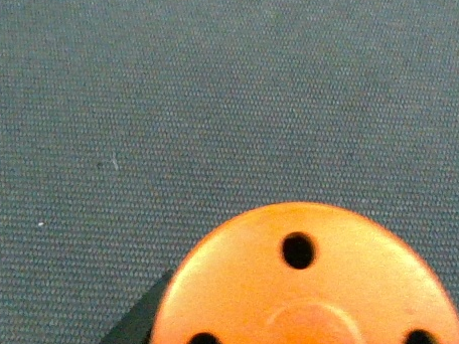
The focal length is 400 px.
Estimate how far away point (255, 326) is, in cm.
6.5
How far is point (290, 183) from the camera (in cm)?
14.5
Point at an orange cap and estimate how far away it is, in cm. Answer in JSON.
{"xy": [301, 305], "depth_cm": 6.6}
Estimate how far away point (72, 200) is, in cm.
14.0
